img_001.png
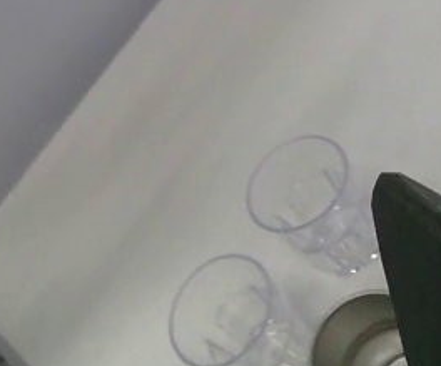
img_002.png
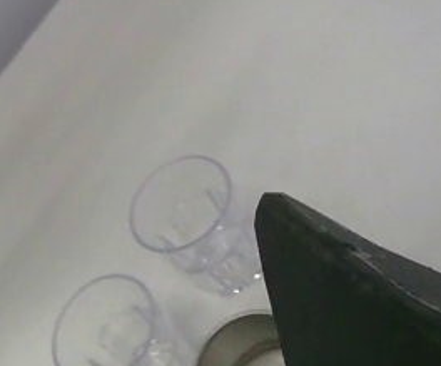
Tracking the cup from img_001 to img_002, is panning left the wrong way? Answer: No
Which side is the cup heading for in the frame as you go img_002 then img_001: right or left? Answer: Right
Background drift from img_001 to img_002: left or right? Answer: Left
